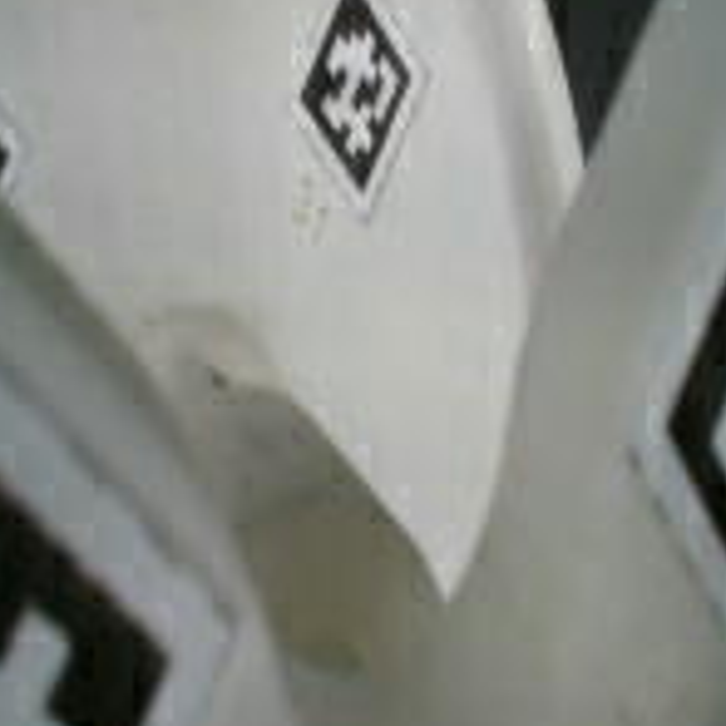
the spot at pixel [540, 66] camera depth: 18.5 centimeters.
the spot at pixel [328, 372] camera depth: 18.4 centimeters.
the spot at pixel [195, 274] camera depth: 17.2 centimeters.
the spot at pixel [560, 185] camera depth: 19.1 centimeters.
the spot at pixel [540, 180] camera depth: 19.3 centimeters.
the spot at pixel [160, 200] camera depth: 16.8 centimeters.
